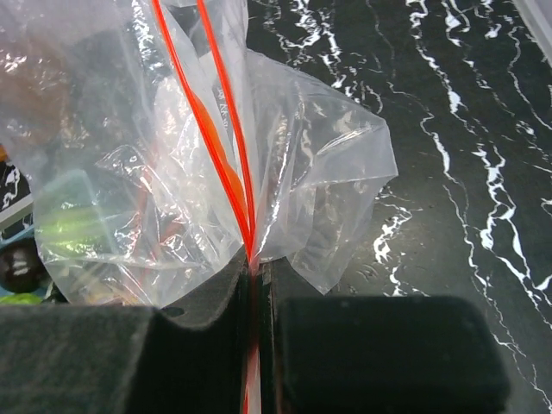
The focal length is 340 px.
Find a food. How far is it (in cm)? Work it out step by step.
Pixel: (23, 273)
Edge pixels: (10, 244), (28, 292)
Size in the image = √((28 - 10)² + (292 - 244)²) = 51 px
Real size ≈ 5.9 cm
Depth = focal length · real size / size in the image = 340 · 5.9 / 51 = 39.3 cm
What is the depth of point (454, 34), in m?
0.41
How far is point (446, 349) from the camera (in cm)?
3.1
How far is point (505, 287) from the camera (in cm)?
33.3
